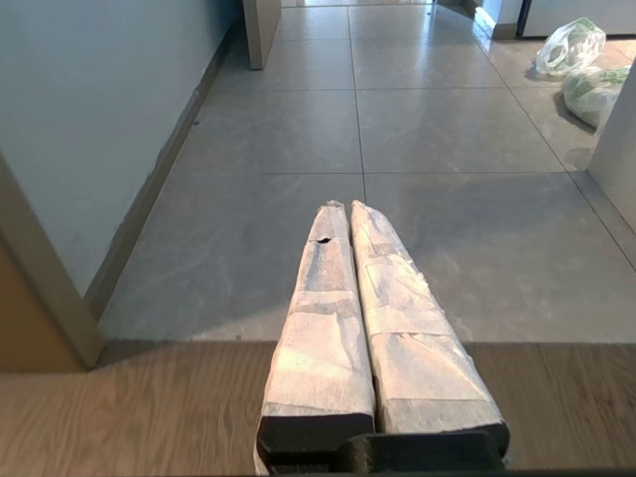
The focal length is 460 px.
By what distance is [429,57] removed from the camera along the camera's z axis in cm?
206.2

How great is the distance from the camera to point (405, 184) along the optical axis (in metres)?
1.32

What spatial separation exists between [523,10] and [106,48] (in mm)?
1914

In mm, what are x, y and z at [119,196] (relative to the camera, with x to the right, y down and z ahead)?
(-472, -100, 1073)

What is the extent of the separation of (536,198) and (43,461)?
4.145ft

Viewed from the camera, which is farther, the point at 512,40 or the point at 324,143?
the point at 512,40

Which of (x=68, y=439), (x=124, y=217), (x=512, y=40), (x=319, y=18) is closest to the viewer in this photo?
(x=68, y=439)

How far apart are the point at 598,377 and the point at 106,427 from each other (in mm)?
883

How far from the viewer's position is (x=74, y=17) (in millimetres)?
880

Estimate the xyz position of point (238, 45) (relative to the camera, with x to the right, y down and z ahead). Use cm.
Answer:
(-39.4, -95.0, 224.1)

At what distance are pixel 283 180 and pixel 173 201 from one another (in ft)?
1.05

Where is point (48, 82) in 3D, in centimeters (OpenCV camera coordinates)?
(-47.8, -27.7, 79.7)

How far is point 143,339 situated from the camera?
91.3 centimetres

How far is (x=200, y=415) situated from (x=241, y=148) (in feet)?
3.02

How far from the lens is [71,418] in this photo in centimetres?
78.7

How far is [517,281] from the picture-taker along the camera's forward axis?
102.5 cm

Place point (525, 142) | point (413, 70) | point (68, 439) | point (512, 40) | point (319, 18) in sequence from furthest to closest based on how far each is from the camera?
point (319, 18) > point (512, 40) > point (413, 70) > point (525, 142) > point (68, 439)

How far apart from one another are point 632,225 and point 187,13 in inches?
60.05

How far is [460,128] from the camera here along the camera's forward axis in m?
1.57

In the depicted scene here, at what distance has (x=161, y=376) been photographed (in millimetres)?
852

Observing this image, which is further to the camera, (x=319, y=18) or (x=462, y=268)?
(x=319, y=18)

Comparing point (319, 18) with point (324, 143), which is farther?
point (319, 18)

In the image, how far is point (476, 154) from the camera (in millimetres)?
1431
